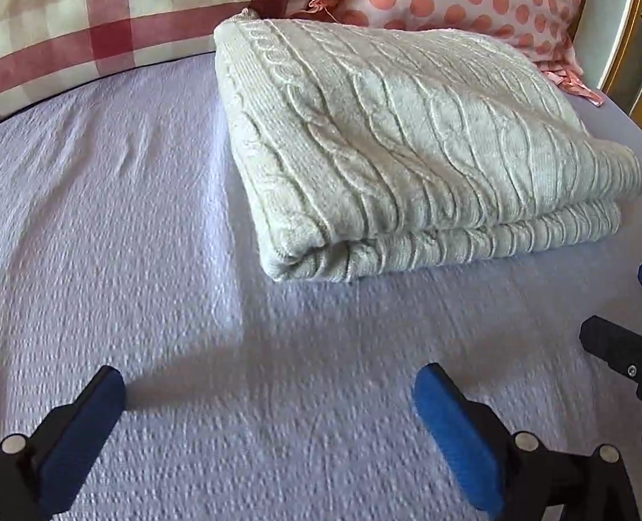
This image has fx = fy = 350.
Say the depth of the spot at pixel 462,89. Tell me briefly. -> Roughly 5.5 inches from the viewpoint.
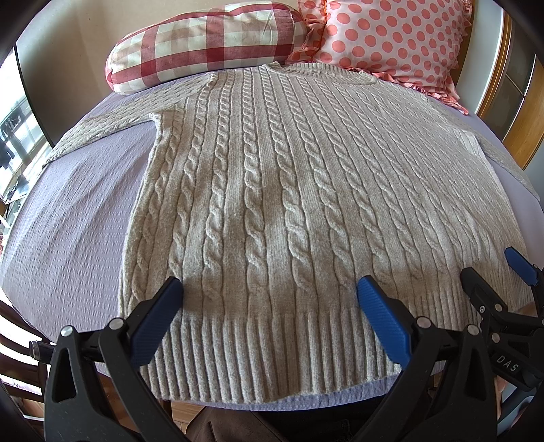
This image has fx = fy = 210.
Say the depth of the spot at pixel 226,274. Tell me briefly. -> Roughly 4.5 inches from the viewpoint.
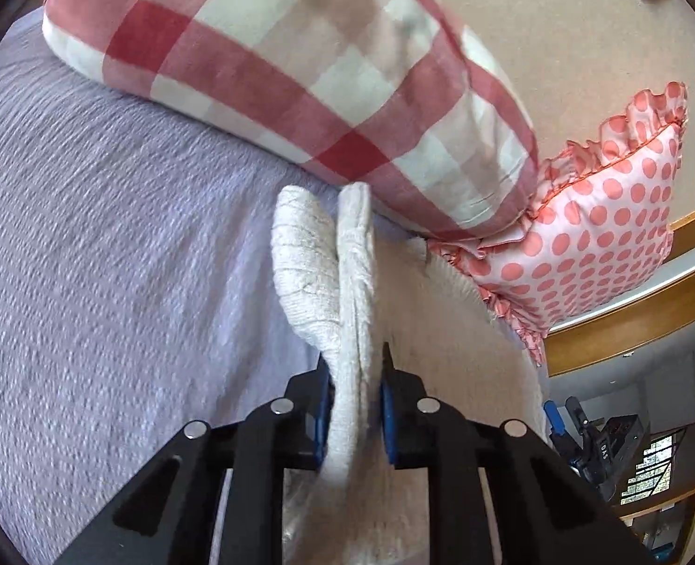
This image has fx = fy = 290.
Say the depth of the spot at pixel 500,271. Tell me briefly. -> Roughly 12.0 inches from the viewpoint.
